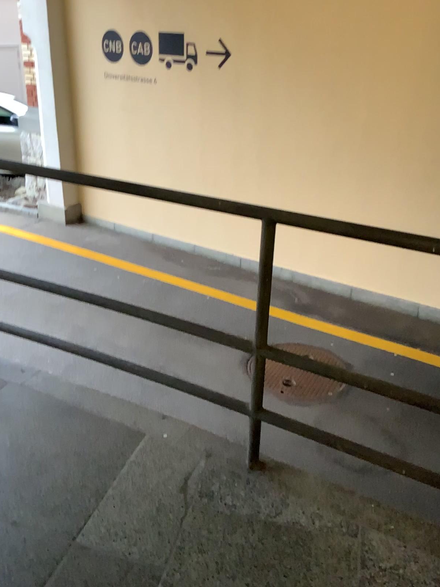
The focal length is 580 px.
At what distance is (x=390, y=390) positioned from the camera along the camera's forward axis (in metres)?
1.68

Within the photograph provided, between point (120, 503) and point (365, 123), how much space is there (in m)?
4.05

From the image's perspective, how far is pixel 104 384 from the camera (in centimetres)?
378

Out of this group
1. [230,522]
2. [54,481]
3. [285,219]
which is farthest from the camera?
[54,481]

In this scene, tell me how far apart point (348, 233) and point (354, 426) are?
2.41 metres

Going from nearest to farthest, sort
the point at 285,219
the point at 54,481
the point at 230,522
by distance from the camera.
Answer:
the point at 285,219, the point at 230,522, the point at 54,481

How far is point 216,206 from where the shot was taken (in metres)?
1.81

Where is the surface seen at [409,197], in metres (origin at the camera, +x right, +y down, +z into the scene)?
(1.60, -0.81, 4.92)

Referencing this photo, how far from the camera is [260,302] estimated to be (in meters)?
1.75

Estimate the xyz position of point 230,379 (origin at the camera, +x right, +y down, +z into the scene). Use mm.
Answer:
(79, 622, 4217)

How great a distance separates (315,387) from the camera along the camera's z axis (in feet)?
13.7

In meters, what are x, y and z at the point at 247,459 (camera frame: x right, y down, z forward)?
(0.10, 0.60, 2.09)

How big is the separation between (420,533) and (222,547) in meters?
0.63

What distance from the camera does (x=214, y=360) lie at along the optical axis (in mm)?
4446

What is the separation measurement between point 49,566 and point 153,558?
0.97ft

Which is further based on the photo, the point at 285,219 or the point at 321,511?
the point at 321,511

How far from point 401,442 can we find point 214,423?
1.13 metres

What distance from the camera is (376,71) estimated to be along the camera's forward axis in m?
4.76

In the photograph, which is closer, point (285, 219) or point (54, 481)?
point (285, 219)

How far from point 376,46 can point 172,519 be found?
420cm

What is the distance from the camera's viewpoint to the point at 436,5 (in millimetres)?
4279

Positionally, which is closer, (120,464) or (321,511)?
(321,511)

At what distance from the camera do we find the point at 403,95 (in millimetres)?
4647
